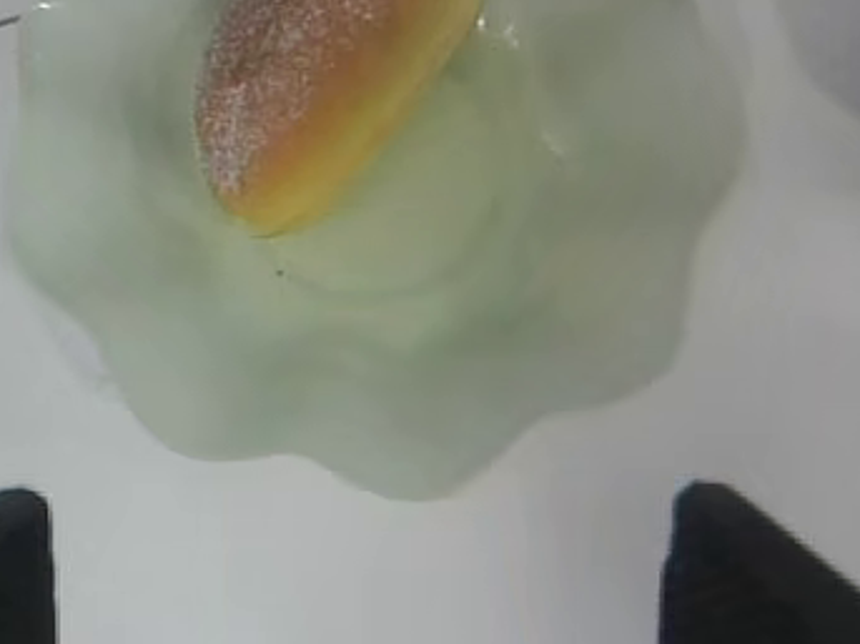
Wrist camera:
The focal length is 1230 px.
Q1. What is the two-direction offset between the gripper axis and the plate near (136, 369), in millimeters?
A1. Aligning the claw with the plate near (136, 369) in the gripper's own frame takes 62 mm to the left and 90 mm down.

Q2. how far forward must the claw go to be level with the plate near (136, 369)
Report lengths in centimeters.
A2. The forward distance from the fingertips along the gripper's axis to the plate near (136, 369) is 22.3 cm.

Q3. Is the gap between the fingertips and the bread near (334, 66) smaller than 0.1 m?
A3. No

